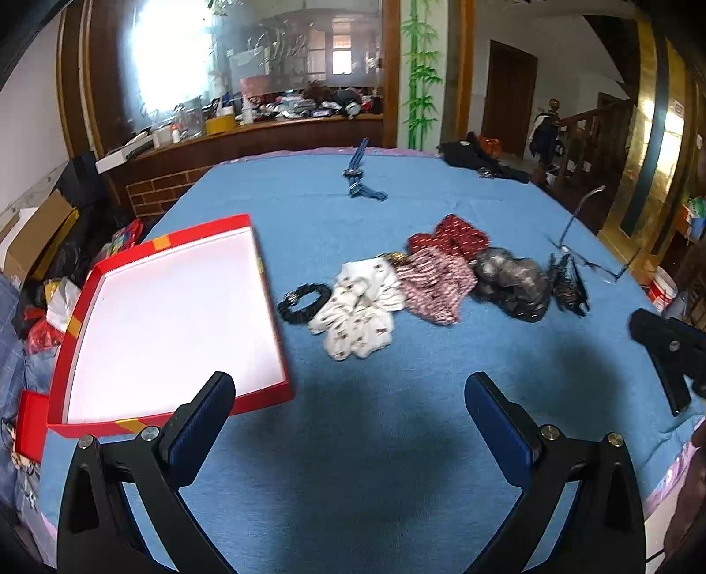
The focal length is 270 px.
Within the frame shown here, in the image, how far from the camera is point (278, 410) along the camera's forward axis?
19.0cm

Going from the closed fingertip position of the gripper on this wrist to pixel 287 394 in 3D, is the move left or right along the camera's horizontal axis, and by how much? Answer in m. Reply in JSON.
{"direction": "left", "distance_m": 0.047}

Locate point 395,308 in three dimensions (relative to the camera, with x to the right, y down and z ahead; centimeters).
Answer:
(3.8, 1.1, 23.5)

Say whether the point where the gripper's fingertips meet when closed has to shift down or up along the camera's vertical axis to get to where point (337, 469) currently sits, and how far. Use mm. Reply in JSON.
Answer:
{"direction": "down", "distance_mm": 84}

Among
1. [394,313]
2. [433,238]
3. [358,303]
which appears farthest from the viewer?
[433,238]

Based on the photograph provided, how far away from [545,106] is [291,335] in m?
5.215

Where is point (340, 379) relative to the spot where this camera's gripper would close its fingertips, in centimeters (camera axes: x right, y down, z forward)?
(-0.8, 3.2, 8.0)

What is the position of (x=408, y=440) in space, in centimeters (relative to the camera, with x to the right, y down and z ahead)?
(4.1, 10.4, 17.2)

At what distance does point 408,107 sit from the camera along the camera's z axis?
822 millimetres

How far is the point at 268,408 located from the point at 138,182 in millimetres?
1155

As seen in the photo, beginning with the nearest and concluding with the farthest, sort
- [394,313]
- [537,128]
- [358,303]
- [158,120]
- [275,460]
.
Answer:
[275,460], [358,303], [394,313], [158,120], [537,128]

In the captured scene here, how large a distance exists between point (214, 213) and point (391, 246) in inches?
12.46

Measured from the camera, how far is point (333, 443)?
6.79 inches

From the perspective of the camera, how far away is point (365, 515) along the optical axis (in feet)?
0.438

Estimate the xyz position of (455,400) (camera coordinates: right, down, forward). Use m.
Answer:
(0.082, 0.083, 0.192)

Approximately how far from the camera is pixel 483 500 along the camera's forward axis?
131mm

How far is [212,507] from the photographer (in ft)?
0.420

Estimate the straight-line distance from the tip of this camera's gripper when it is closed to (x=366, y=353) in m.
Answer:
0.084

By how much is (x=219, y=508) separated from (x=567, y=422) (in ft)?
0.934

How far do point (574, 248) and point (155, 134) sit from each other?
1.237 meters

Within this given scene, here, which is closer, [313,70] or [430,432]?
[430,432]

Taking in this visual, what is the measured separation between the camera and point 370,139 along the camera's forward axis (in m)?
0.789

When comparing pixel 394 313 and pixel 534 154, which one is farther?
pixel 534 154

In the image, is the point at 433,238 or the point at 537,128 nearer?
the point at 433,238

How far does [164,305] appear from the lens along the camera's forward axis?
0.830 ft

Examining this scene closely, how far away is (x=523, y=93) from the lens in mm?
2854

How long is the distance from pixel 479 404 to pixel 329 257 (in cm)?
25.9
